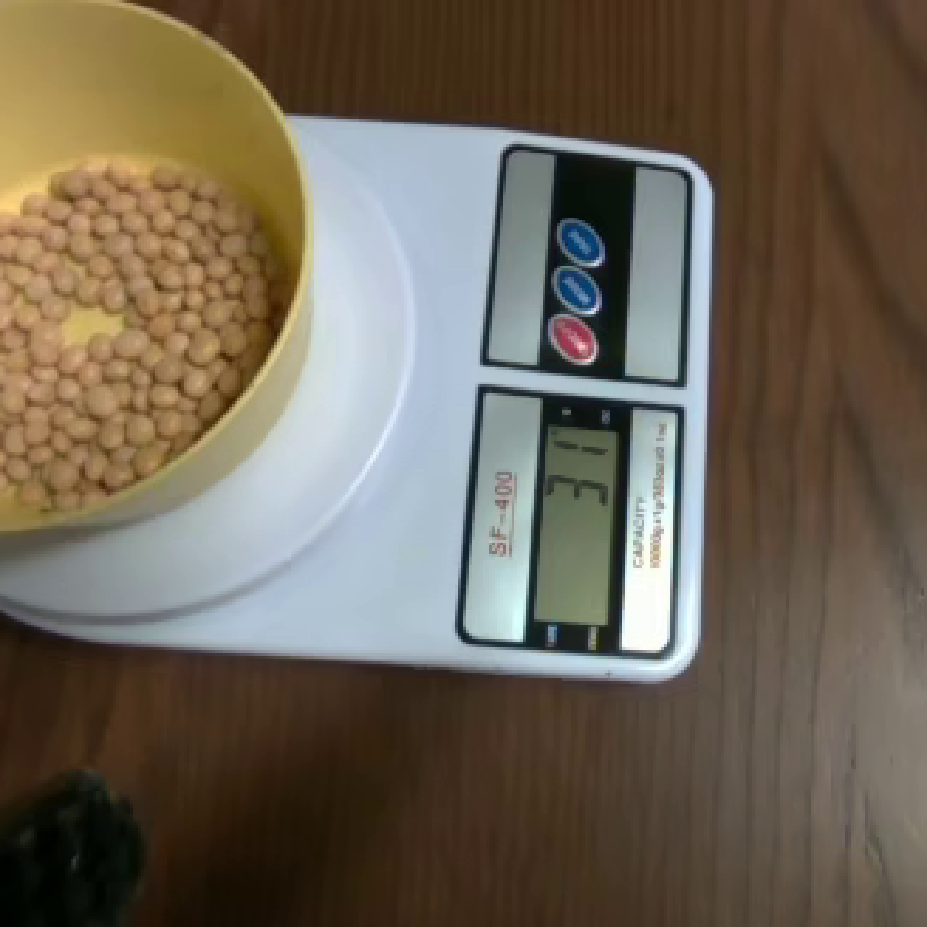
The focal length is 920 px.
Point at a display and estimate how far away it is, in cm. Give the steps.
Pixel: (577, 450)
Edge pixels: (570, 624), (582, 429)
Span in pixels = sqrt((582 - 570)^2 + (624 - 429)^2) = 195 px
Real span ≈ 5.2 cm
Distance from the camera = focal length * real span / span in pixels = 920 * 5.2 / 195 = 24.5 cm
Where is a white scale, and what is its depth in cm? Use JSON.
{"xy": [453, 524], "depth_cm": 23.6}
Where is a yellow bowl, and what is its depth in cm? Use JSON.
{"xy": [7, 89], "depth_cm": 21.2}
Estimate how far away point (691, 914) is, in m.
0.234
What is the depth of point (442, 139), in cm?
26.2
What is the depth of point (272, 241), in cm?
22.6
